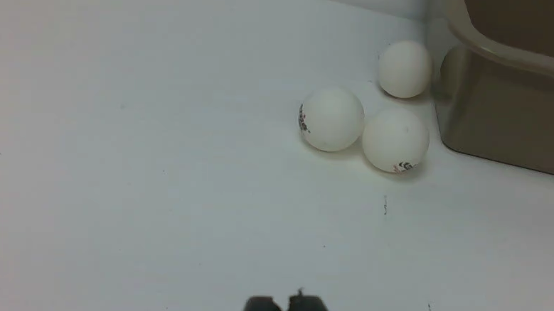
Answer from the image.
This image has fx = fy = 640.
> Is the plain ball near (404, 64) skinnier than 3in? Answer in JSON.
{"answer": true}
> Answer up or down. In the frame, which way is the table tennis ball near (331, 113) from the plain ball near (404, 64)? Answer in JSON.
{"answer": "down"}
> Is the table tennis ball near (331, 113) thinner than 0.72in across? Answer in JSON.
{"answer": false}
